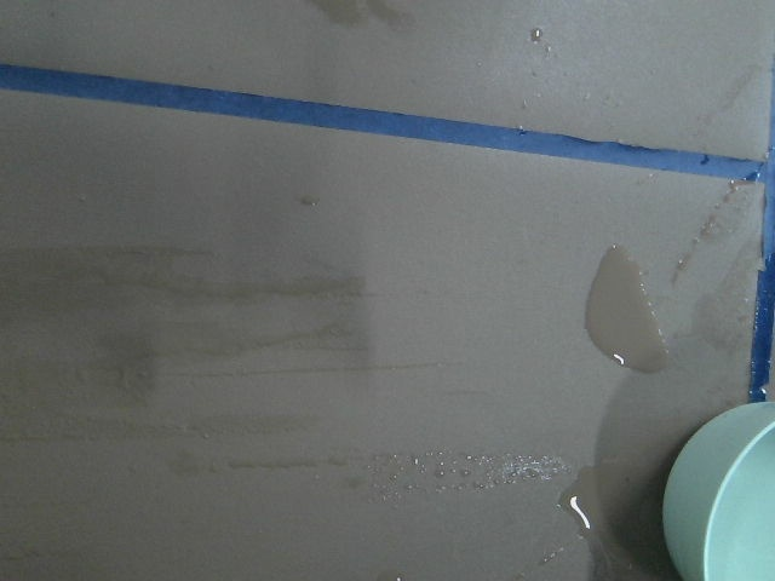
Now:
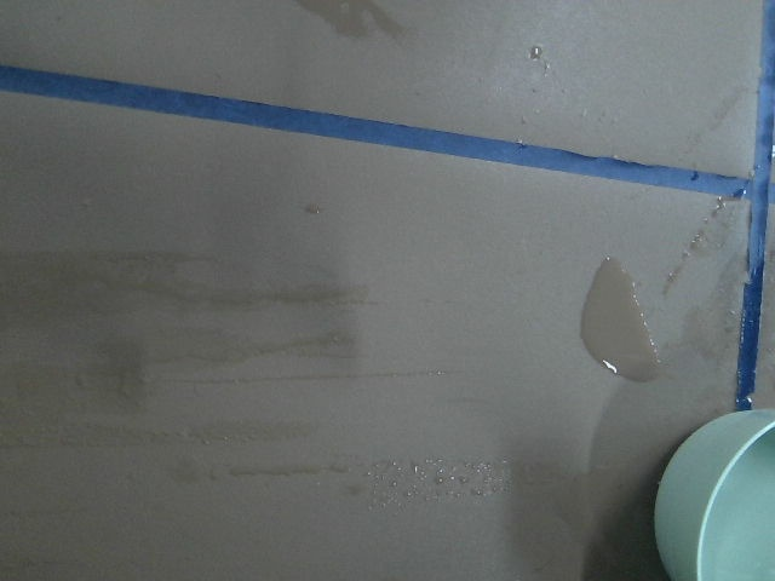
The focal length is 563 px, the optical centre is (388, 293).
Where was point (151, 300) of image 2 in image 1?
[149, 295]
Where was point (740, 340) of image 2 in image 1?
[754, 329]
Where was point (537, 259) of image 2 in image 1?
[539, 248]
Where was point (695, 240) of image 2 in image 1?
[706, 226]
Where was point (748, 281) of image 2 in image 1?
[763, 268]
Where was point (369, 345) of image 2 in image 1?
[368, 337]
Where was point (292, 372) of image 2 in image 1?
[290, 365]
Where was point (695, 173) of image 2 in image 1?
[705, 156]
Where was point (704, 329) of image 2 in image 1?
[715, 318]
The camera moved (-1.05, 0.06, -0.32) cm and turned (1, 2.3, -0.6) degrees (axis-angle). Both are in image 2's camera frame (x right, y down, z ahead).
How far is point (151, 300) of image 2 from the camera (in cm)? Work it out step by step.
Match in image 1: (149, 295)
Lens distortion: small
With the camera's turn undone = (149, 295) rotated by (-1, -2.3, 0.6) degrees = (122, 302)
Parallax in x = 122 - 151 = -29 px
Pixels from centre = 122 - 388 = -266 px
Depth = (focal length * move right - pixels from centre * move ahead) / parallax = (563 * (-1.05) - (-266) * (-0.32)) / (-29) = (-591.15 - 85.12) / (-29) = -676.27 / (-29) = 23.3 cm
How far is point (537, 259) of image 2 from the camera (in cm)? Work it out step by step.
Match in image 1: (539, 248)
Lens distortion: small
With the camera's turn undone = (539, 248) rotated by (-1, -2.3, 0.6) degrees = (515, 260)
Parallax in x = 515 - 537 = -22 px
Pixels from centre = 515 - 388 = 127 px
Depth = (focal length * move right - pixels from centre * move ahead) / parallax = (563 * (-1.05) - 127 * (-0.32)) / (-22) = (-591.15 - (-40.64)) / (-22) = -550.51 / (-22) = 25.0 cm
